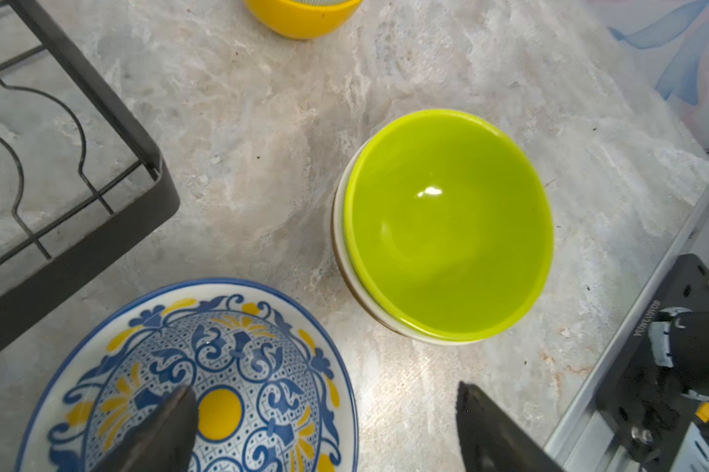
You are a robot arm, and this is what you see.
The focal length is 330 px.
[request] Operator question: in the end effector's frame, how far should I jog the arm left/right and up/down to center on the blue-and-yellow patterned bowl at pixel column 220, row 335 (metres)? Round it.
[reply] 0.05 m to the left, 0.03 m down
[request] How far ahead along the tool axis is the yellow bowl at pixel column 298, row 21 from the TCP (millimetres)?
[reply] 194 mm
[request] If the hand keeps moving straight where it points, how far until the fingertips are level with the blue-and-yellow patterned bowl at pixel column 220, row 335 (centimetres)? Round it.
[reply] 5 cm
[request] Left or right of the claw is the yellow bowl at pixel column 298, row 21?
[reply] left
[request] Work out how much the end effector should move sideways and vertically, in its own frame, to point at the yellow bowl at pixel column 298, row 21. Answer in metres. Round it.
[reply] 0.02 m to the left, 0.10 m up
